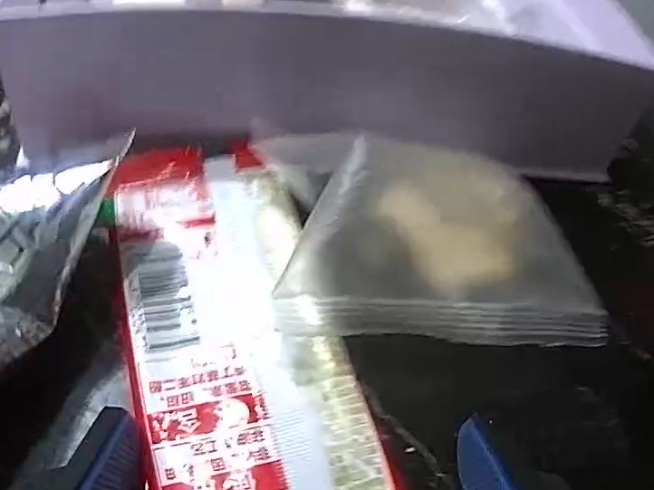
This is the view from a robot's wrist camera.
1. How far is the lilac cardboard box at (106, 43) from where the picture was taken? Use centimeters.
Approximately 13.6 cm
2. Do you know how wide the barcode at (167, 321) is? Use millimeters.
Approximately 14 mm
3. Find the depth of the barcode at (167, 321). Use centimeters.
Approximately 13.6 cm
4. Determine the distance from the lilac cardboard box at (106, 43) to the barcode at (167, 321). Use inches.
Approximately 3.0 in
